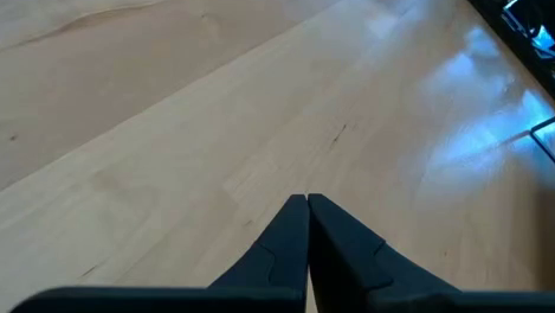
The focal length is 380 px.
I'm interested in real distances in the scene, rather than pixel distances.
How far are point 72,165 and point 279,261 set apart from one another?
0.109m

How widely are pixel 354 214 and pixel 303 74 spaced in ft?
0.317

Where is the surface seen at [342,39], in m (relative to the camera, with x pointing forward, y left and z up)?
(0.304, -0.052, 0.093)

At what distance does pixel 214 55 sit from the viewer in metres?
0.212

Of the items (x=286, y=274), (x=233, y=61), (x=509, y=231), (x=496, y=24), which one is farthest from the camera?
(x=496, y=24)

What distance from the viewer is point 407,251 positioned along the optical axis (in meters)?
0.232

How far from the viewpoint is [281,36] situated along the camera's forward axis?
0.847 feet

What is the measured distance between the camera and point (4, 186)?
0.412ft

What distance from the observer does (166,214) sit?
0.508 feet

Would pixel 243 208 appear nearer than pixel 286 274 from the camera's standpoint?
No

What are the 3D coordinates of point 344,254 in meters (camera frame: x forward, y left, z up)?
(0.070, -0.012, -0.018)

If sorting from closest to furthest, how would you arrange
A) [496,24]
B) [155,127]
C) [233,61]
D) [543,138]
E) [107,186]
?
[107,186], [155,127], [233,61], [543,138], [496,24]

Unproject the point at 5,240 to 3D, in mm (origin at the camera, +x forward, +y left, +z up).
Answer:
(120, 87, -27)

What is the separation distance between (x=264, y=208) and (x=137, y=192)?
60 mm

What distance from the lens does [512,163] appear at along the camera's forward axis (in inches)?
15.42

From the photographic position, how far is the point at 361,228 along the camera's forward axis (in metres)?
0.083

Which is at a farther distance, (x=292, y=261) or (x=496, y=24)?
(x=496, y=24)

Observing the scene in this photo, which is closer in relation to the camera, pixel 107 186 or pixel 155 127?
pixel 107 186

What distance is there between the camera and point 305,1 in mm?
300

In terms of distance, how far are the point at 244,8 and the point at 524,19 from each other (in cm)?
59.3

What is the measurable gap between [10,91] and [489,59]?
0.546m

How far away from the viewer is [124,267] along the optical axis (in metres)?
0.137

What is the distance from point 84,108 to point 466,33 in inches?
20.06
